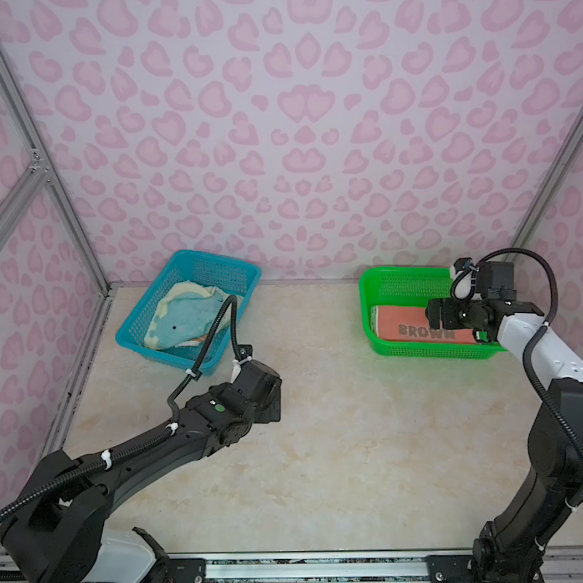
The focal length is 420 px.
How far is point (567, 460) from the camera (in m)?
0.496
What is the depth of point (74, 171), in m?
0.990
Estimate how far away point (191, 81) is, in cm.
85.6
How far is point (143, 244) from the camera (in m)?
1.166
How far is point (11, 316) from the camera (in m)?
0.878
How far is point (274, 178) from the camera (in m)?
1.022
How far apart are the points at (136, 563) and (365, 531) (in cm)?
43.0
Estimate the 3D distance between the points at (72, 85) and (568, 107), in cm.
104.0
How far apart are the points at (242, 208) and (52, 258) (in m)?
0.486
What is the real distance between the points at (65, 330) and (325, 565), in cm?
83.6
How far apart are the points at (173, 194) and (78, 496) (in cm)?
79.6
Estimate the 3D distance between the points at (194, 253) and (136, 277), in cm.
21.2
